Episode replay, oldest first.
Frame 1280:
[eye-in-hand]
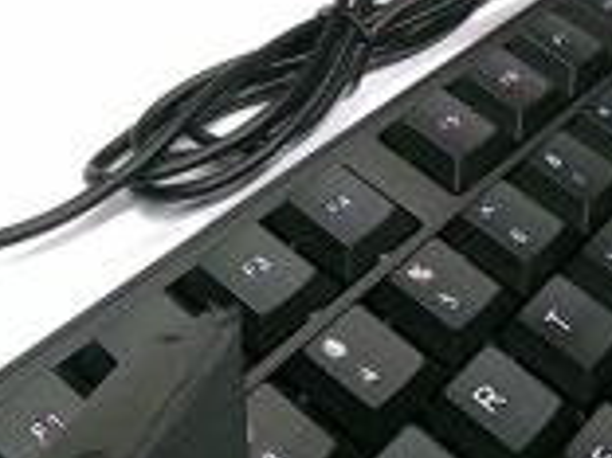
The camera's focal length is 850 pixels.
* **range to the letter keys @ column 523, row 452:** 116 millimetres
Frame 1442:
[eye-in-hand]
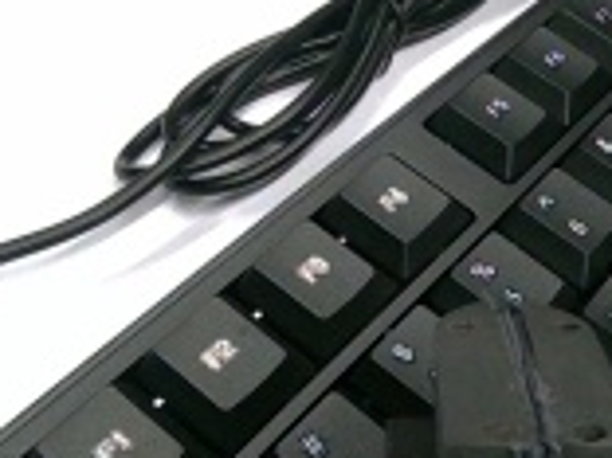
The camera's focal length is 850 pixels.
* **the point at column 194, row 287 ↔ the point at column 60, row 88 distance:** 70 millimetres
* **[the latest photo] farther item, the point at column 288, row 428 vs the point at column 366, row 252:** the point at column 366, row 252
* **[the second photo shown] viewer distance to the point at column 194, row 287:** 129 millimetres
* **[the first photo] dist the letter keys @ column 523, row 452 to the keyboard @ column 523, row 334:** 21 millimetres
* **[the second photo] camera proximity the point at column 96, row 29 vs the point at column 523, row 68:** the point at column 523, row 68
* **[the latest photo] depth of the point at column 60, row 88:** 180 millimetres
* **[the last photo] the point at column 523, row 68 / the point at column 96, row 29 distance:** 91 millimetres
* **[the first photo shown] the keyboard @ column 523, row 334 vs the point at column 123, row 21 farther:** the point at column 123, row 21
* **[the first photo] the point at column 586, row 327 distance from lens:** 130 millimetres
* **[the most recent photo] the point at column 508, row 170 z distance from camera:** 145 millimetres
